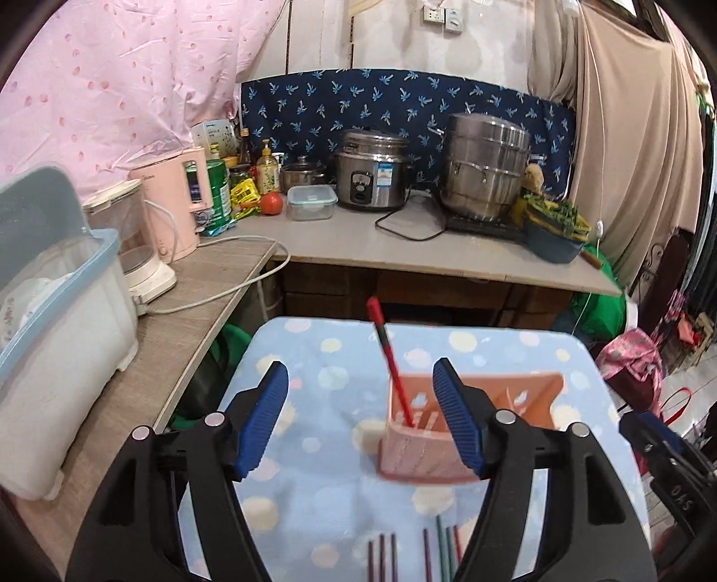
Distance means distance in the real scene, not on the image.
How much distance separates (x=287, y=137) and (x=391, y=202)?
1.868 ft

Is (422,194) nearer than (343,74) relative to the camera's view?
No

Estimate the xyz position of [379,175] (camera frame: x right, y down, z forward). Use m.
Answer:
(0.062, -0.353, 0.796)

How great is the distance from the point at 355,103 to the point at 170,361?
41.17 inches

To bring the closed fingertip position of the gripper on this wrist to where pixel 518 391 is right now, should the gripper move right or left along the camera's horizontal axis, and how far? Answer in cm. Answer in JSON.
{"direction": "right", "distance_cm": 17.0}

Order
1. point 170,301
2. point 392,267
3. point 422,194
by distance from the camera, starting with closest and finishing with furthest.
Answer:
point 170,301, point 392,267, point 422,194

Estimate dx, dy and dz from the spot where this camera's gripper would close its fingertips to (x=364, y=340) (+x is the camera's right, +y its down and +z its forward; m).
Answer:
(0.010, 0.052, 0.340)

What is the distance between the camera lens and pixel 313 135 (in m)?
1.009

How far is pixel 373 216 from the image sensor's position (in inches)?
33.53

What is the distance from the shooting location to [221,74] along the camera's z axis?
2.229ft

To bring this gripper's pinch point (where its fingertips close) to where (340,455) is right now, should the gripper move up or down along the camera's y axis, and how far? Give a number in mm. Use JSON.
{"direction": "down", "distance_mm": 172}

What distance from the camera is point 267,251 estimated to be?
1.927ft

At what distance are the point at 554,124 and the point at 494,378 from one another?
3.815 feet

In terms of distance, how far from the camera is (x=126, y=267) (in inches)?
15.87

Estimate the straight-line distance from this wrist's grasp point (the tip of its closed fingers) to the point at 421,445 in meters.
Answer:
0.131

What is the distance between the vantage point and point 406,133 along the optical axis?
95.5 cm

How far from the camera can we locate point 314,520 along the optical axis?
226 mm

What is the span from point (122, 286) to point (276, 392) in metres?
0.338

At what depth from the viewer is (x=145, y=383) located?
28.0cm

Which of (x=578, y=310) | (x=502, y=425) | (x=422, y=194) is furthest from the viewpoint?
(x=422, y=194)

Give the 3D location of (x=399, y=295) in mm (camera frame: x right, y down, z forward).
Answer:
(119, 15, 797)

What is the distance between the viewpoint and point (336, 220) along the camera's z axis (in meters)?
0.817

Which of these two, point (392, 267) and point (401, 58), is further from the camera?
point (401, 58)

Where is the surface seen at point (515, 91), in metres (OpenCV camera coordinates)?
(0.636, -0.813, 0.765)

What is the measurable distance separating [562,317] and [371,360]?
2.906 ft

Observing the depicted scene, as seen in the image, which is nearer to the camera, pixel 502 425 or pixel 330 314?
pixel 502 425

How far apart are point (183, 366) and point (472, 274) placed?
2.022 ft
